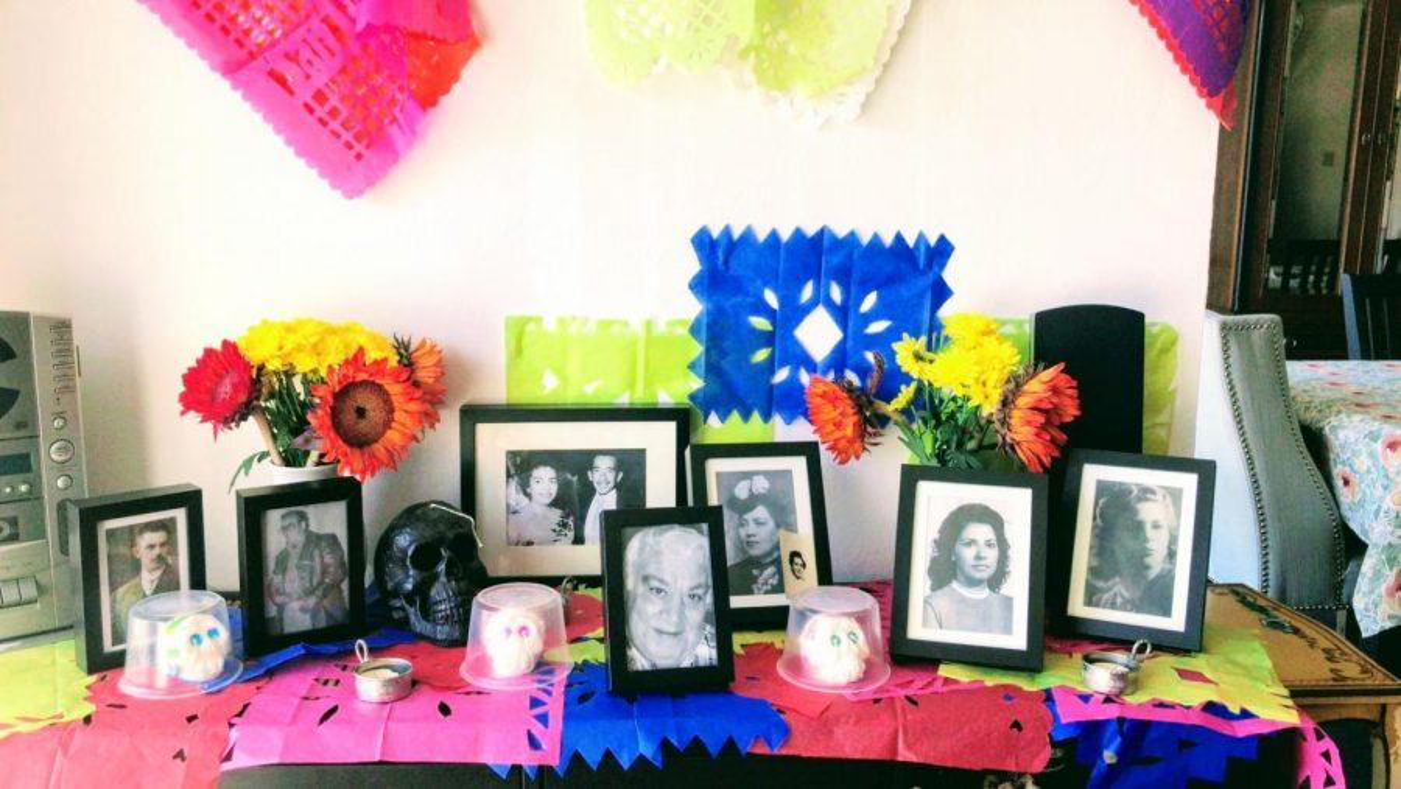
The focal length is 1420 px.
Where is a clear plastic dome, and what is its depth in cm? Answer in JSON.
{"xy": [178, 646], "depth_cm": 148.2}
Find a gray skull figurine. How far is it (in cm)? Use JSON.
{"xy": [430, 570], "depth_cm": 160.8}
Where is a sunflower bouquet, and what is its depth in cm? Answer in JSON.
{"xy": [953, 400], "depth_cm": 169.5}
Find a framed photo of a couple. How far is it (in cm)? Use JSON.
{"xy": [564, 480], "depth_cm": 174.5}
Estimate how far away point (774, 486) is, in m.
1.715
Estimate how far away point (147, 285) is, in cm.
169.1
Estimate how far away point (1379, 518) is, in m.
2.349
